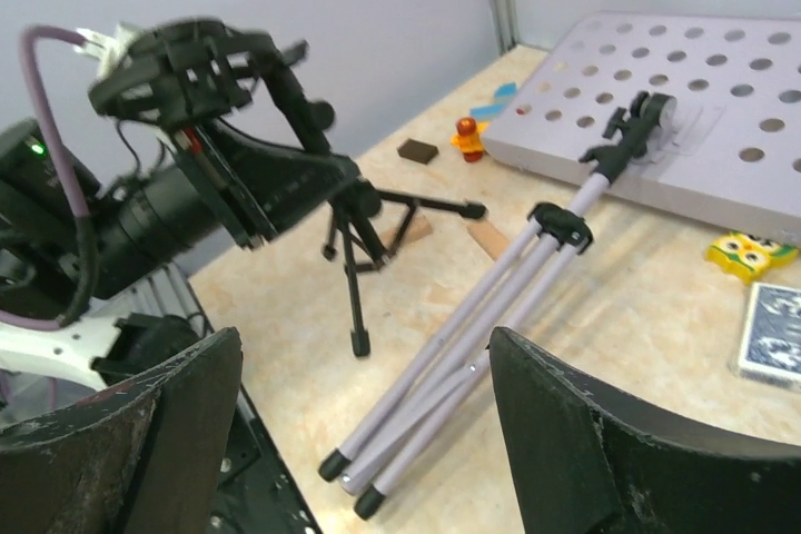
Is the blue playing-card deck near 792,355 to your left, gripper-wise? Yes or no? no
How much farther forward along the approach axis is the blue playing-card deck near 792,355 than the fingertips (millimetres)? 111
